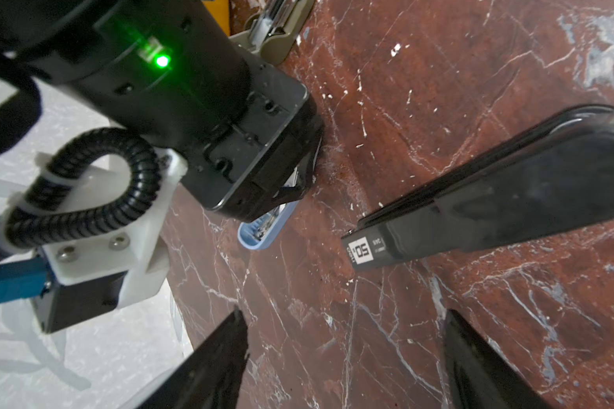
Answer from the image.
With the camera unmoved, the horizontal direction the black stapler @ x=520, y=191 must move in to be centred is left.
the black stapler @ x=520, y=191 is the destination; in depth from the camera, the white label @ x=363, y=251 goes closer
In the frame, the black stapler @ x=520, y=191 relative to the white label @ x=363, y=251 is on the right.
